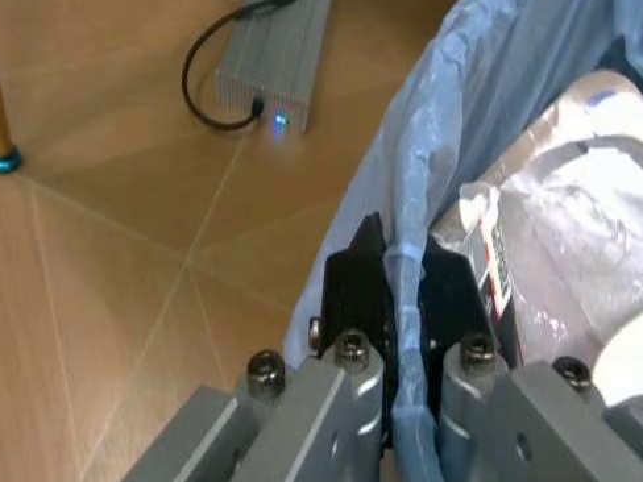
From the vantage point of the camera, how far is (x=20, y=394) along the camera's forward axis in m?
0.446

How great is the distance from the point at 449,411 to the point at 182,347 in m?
0.447

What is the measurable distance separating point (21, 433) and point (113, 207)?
0.682 ft

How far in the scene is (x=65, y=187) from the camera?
1.790 feet

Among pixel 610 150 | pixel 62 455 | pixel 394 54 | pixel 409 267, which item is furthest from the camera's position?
pixel 394 54

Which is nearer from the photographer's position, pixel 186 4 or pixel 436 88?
pixel 436 88

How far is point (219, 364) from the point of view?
0.493 metres

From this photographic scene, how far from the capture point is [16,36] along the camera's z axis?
628 mm

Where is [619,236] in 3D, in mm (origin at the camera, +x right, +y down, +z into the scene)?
(110, -1, 148)

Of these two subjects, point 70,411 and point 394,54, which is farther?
point 394,54

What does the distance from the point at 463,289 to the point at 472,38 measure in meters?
0.062

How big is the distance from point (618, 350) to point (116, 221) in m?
0.537

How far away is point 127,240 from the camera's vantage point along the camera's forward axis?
53.3 cm

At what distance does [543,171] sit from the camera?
157 millimetres

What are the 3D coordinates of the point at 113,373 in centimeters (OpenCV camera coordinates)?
(-21.9, 10.5, 47.0)

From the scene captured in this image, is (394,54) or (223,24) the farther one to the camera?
(394,54)

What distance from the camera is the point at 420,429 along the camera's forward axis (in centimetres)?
9.6

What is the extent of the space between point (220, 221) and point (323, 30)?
0.998 feet

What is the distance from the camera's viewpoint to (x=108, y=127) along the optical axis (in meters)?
0.593

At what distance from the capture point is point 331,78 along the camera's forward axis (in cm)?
71.2

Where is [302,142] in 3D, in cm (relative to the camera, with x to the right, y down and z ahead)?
(-2.7, -11.0, 64.4)

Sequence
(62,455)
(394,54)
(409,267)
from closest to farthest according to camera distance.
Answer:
(409,267) → (62,455) → (394,54)

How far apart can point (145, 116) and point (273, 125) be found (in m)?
0.175
